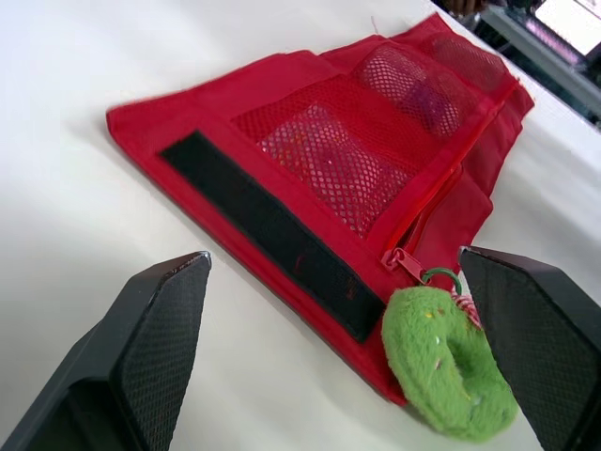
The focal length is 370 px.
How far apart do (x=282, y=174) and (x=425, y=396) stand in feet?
0.360

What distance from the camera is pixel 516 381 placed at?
0.253 ft

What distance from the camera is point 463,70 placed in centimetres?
34.2

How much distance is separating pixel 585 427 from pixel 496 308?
28 mm

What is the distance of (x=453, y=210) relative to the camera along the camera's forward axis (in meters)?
0.226

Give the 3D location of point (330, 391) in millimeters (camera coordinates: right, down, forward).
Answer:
(10, 60, 133)

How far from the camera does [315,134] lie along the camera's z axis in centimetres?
20.4

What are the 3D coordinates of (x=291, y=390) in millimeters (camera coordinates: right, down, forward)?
(-4, 56, 126)

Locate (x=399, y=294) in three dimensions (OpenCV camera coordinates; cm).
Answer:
(3.8, 2.7, 14.7)

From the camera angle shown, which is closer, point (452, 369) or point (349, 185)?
point (452, 369)

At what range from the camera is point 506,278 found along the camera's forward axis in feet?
0.261

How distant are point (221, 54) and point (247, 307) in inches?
6.69

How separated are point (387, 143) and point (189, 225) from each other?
141 millimetres

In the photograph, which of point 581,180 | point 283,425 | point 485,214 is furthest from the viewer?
point 581,180

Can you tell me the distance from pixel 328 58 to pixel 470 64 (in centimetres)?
16.3

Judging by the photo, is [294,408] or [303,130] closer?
[294,408]

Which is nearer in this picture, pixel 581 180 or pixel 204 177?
pixel 204 177

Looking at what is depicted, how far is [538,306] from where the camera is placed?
0.225ft

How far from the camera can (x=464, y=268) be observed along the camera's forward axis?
0.102 meters

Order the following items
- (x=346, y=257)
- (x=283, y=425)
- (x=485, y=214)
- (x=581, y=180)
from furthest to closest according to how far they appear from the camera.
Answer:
(x=581, y=180) > (x=485, y=214) > (x=346, y=257) > (x=283, y=425)

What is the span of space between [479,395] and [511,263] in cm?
8.4

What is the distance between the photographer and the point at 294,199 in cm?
16.8

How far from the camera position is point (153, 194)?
14.6cm
